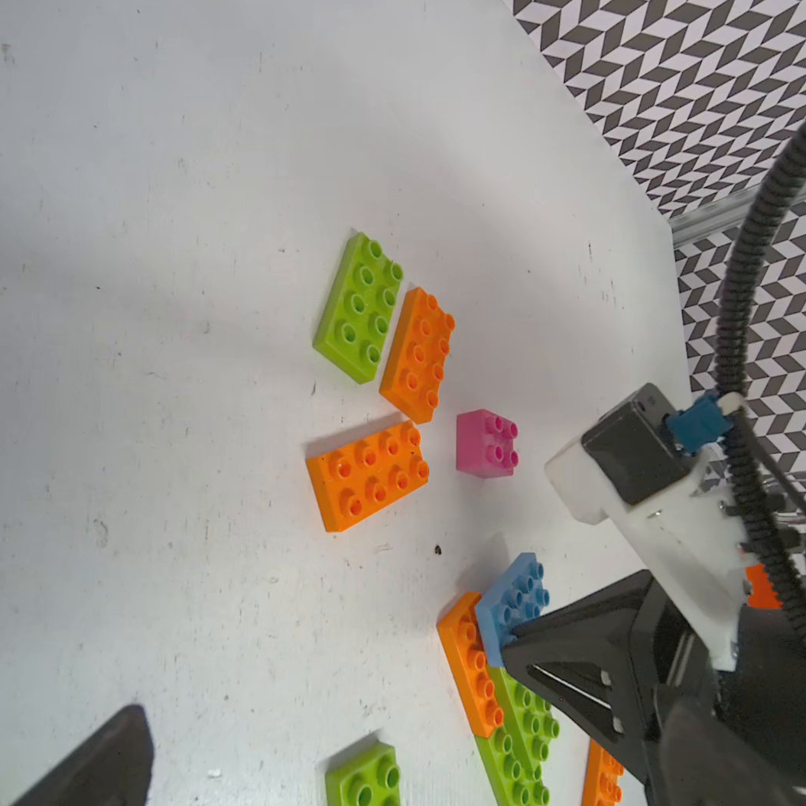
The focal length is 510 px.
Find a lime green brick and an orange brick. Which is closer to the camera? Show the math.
Lime green brick: pixel (355, 321), depth: about 24.4 cm
Orange brick: pixel (422, 337), depth: about 27.7 cm
Compare the depths: 24.4 < 27.7
Closer: lime green brick
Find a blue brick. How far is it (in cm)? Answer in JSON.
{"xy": [518, 598], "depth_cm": 28.9}
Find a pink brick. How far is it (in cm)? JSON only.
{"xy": [488, 458], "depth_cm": 29.1}
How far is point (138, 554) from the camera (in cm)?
16.9
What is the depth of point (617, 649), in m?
0.211
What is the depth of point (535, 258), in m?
0.413
